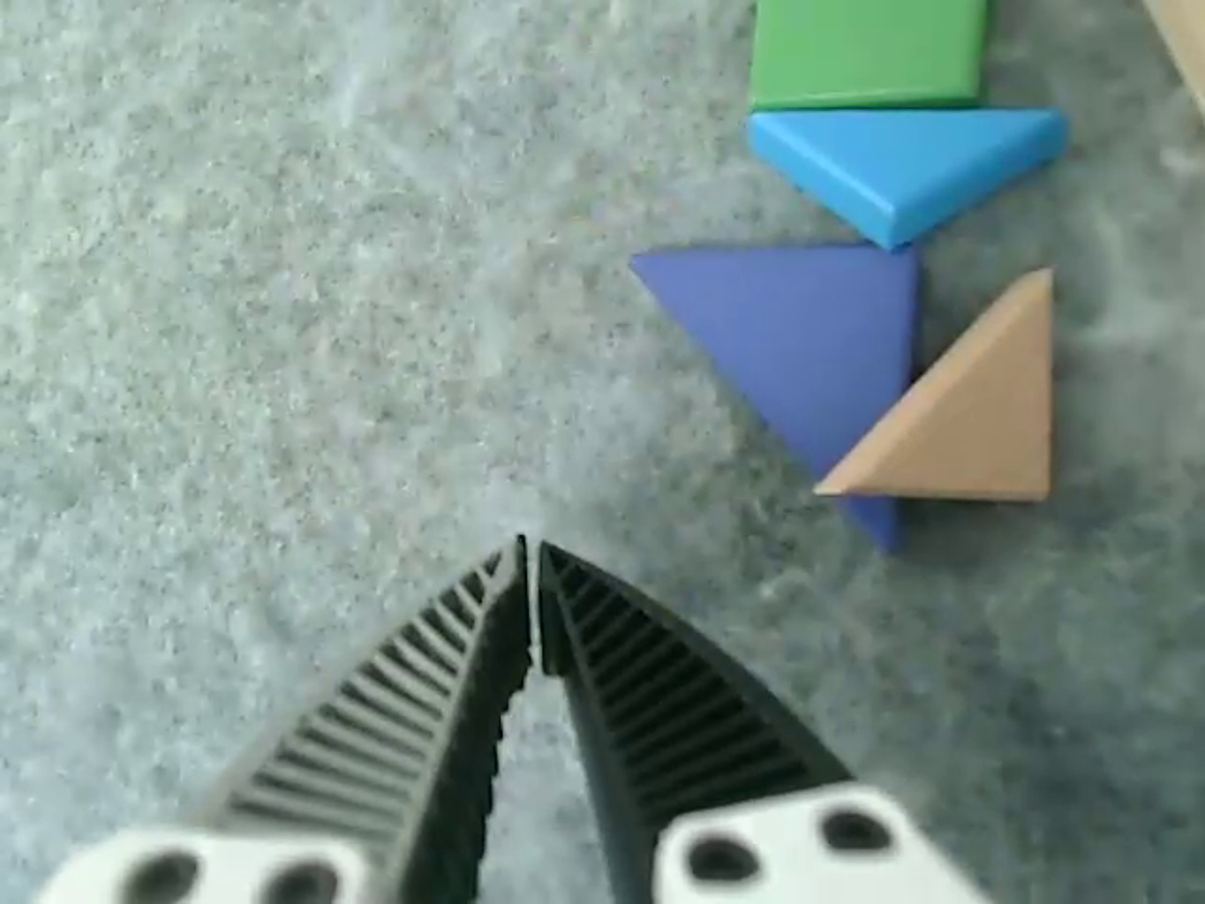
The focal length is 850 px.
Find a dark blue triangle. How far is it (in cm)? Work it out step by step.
Pixel: (799, 338)
Opposite edges: (721, 373), (862, 246)
Size in pixels = √((862 - 721)² + (373 - 246)²) = 190 px
True size ≈ 2.7 cm
Depth = focal length · true size / size in pixels = 850 · 2.7 / 190 = 12.1 cm
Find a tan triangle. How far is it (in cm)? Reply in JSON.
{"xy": [972, 417], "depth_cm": 11.4}
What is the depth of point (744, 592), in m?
0.131
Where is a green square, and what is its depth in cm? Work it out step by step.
Pixel: (867, 48)
Opposite edges: (752, 55), (983, 55)
Size in pixels = 983 - 752 = 231 px
True size ≈ 3.2 cm
Depth = focal length · true size / size in pixels = 850 · 3.2 / 231 = 11.8 cm
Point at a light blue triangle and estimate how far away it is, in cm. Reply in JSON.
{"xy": [906, 162], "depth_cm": 12.1}
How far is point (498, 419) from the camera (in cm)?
14.4
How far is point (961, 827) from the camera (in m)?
0.123
